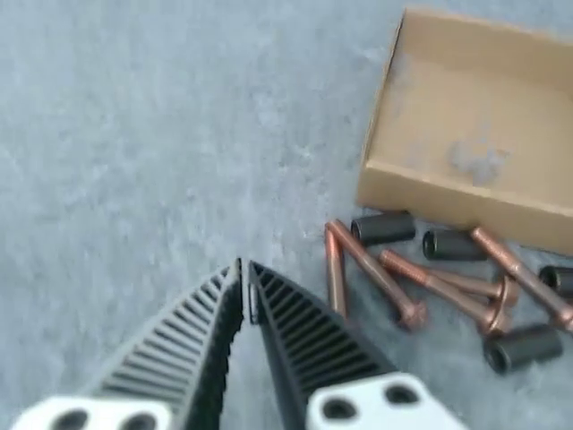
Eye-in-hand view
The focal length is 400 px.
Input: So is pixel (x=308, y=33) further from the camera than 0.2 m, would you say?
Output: Yes
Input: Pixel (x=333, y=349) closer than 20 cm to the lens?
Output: Yes
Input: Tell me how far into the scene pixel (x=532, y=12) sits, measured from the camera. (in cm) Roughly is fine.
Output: 35 cm
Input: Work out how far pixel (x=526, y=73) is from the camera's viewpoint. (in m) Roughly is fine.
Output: 0.30 m
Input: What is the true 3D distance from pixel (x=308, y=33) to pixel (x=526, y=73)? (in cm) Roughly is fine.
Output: 17 cm
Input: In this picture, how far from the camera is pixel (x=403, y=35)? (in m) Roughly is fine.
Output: 0.31 m
